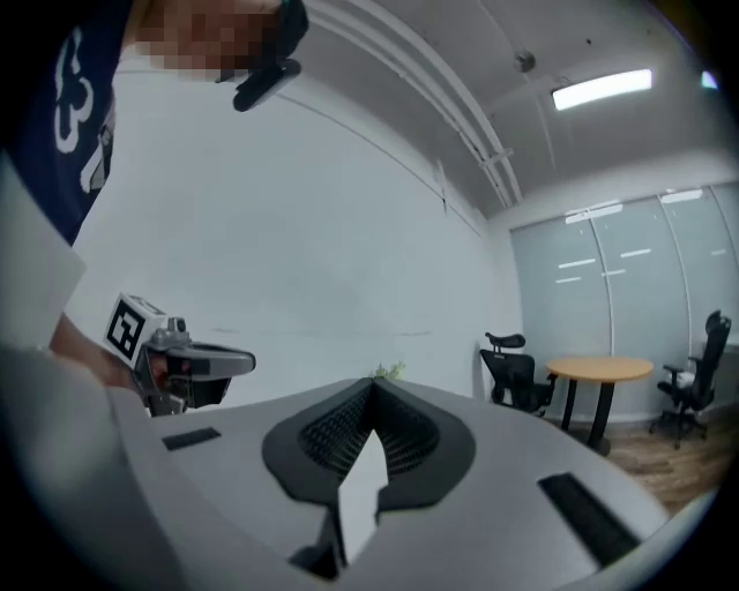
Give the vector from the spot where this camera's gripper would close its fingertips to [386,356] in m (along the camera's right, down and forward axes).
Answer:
(0.071, 0.227, 0.640)

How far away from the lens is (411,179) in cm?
106.7

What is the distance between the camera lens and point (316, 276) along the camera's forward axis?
598 millimetres

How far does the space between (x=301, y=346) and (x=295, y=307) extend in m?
0.13

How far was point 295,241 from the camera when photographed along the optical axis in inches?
22.08

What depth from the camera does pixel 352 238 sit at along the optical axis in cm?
71.2

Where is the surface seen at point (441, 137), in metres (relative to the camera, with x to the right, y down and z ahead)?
(0.869, -1.932, 1.658)

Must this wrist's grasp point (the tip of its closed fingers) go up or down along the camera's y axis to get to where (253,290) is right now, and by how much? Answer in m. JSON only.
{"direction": "up", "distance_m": 0.061}

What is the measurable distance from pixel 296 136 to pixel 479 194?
2.71 meters

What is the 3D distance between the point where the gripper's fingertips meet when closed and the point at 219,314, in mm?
508

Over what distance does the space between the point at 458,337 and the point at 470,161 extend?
8.423 ft

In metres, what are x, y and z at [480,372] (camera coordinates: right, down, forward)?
(1.075, 0.781, 1.471)

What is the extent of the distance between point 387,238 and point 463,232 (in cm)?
107.0

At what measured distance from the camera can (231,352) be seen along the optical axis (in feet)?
0.55

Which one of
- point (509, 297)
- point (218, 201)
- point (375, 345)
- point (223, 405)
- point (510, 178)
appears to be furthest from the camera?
point (509, 297)

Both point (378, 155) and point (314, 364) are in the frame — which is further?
point (378, 155)

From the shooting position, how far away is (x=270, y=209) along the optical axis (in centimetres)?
51.5

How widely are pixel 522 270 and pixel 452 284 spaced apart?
146.8 centimetres

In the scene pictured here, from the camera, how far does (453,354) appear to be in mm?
1128

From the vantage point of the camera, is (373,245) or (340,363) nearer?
(340,363)

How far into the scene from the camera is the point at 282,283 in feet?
1.71

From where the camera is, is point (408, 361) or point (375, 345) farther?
point (408, 361)

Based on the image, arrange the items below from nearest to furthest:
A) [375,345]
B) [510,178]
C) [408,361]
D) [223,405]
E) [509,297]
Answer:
[223,405]
[375,345]
[408,361]
[510,178]
[509,297]

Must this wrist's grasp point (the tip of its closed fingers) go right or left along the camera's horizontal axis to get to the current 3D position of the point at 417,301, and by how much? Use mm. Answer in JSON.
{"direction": "right", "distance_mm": 254}

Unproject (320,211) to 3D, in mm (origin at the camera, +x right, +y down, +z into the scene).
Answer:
(-201, -319, 633)

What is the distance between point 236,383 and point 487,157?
240.8 cm

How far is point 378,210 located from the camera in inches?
32.65
